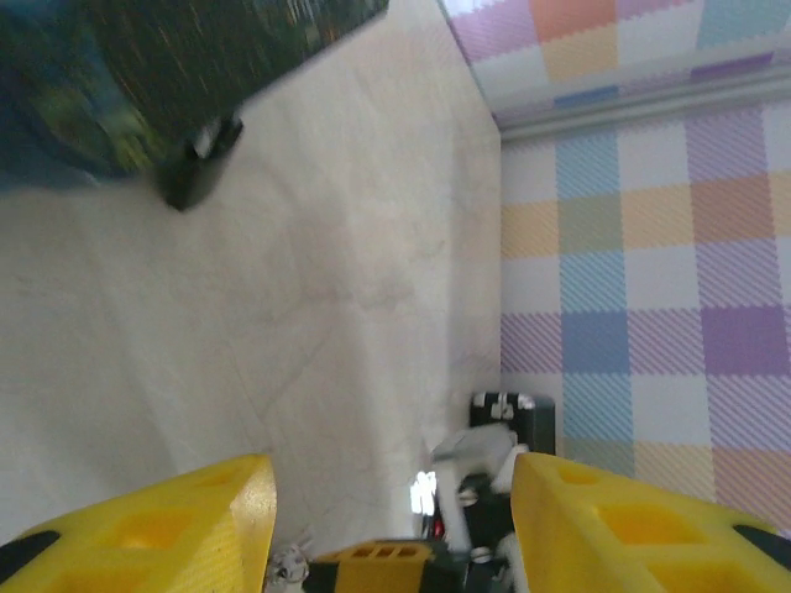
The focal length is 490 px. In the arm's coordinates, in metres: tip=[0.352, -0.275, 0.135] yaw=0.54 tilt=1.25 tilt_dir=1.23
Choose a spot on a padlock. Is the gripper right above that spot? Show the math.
Padlock: at (198, 167)
Going straight down, the gripper lands at: (26, 453)
Gap right in the image ~ 0.026 m
Gap up in the image ~ 0.093 m
Image right, in the arm's axes = (cos(yaw), sin(yaw)) = (cos(0.54), sin(0.54)) = (0.858, 0.514)
Image up, in the arm's axes = (-sin(yaw), cos(yaw)) = (-0.514, 0.858)
Move = gap right * image right + gap up * image up = 0.026 * (0.858, 0.514) + 0.093 * (-0.514, 0.858) = (-0.025, 0.093) m
Target = tip + move = (0.352, -0.275) + (-0.025, 0.093) = (0.327, -0.182) m
Distance to move = sqrt((-0.025)**2 + 0.093**2) = 0.096 m
Lined up (within 0.02 m)? 0.096 >= 0.02, so no
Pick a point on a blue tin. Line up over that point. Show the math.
Blue tin: at (148, 74)
Going straight down, the gripper lands at: (26, 453)
Gap right in the image ~ -0.032 m, ignoring height (the point only appears right of the landing spot because of the viewpoint)
Gap up in the image ~ 0.077 m
Image right, in the arm's axes = (cos(yaw), sin(yaw)) = (cos(0.54), sin(0.54)) = (0.858, 0.514)
Image up, in the arm's axes = (-sin(yaw), cos(yaw)) = (-0.514, 0.858)
Move = gap right * image right + gap up * image up = -0.032 * (0.858, 0.514) + 0.077 * (-0.514, 0.858) = (-0.067, 0.050) m
Target = tip + move = (0.352, -0.275) + (-0.067, 0.050) = (0.285, -0.225) m
Distance to move = sqrt((-0.067)**2 + 0.050**2) = 0.084 m
Lined up already (within 0.02 m)? 0.084 >= 0.02, so no
